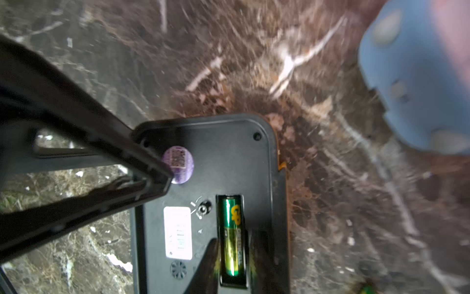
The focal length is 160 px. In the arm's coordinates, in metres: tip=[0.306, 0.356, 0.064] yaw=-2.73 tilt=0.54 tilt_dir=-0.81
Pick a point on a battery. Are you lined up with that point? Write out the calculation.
Battery: pixel (231, 237)
Spot straight below the gripper: (235, 239)
Offset right in the image ≈ -0.003 m
Offset up in the image ≈ 0.001 m
Image right, in the arm's axes = (cos(yaw), sin(yaw)) = (cos(-2.73), sin(-2.73)) = (-0.916, -0.400)
Image up, in the arm's axes = (-sin(yaw), cos(yaw)) = (0.400, -0.916)
Move = offset right × image right + offset up × image up = -0.003 × (-0.916, -0.400) + 0.001 × (0.400, -0.916) = (0.003, 0.000) m
Target = tip + move = (0.306, 0.356) + (0.003, 0.000) = (0.309, 0.356) m
Length of the move = √(0.003² + 0.000²) = 0.003 m
Lined up (within 0.02 m)? 0.003 < 0.02, so yes
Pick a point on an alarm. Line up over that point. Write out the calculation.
Alarm: pixel (229, 157)
Spot straight below the gripper: (235, 239)
Offset right in the image ≈ -0.005 m
Offset up in the image ≈ 0.047 m
Image right, in the arm's axes = (cos(yaw), sin(yaw)) = (cos(-2.73), sin(-2.73)) = (-0.916, -0.400)
Image up, in the arm's axes = (-sin(yaw), cos(yaw)) = (0.400, -0.916)
Move = offset right × image right + offset up × image up = -0.005 × (-0.916, -0.400) + 0.047 × (0.400, -0.916) = (0.023, -0.041) m
Target = tip + move = (0.306, 0.356) + (0.023, -0.041) = (0.329, 0.315) m
Length of the move = √(0.023² + (-0.041)²) = 0.047 m
Lined up before the move (within 0.02 m)? 0.047 ≥ 0.02, so no
